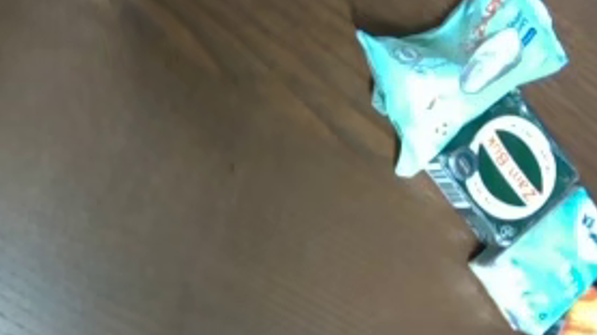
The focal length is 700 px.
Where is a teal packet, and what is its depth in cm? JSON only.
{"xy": [445, 69], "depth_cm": 35.1}
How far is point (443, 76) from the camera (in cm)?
35.1
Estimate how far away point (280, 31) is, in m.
0.370
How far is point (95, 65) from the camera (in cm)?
34.7
